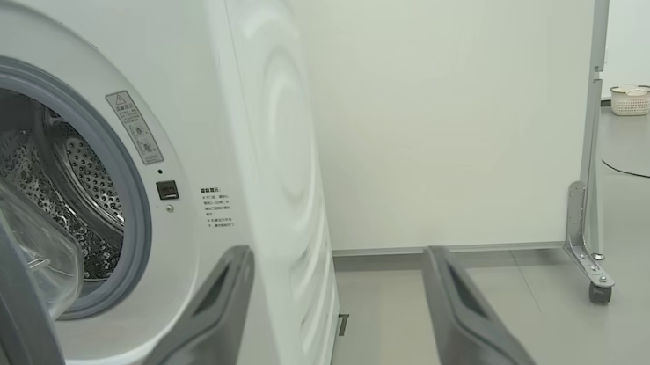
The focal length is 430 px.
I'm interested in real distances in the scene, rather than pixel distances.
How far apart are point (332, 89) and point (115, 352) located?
2.276ft

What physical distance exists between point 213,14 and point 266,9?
0.20 metres

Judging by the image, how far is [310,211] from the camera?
0.77 m

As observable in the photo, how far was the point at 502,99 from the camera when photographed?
966mm

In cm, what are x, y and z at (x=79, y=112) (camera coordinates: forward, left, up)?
(46.2, 25.7, 7.2)

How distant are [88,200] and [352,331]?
23.12 inches

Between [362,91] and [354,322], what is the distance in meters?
0.52

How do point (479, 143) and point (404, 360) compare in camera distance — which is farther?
point (479, 143)

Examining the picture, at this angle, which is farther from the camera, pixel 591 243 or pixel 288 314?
pixel 591 243

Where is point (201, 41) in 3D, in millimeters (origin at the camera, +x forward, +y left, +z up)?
(422, 115, 128)

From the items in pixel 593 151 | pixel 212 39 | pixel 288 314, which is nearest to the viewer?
pixel 212 39

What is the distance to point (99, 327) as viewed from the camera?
539 mm

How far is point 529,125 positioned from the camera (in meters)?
0.97

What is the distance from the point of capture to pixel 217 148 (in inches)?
17.44

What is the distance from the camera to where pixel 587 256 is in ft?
3.26

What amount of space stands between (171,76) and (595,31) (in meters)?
0.86

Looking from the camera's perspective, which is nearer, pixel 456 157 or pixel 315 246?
pixel 315 246

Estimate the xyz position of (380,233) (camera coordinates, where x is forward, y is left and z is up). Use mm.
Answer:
(1087, -137, -131)

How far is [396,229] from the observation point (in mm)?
1079

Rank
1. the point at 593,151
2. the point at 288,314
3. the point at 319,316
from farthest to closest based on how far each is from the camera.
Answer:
the point at 593,151
the point at 319,316
the point at 288,314

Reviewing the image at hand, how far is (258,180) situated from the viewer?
1.596ft

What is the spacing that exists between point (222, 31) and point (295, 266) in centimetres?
32.2

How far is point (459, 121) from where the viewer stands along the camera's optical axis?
3.250 ft
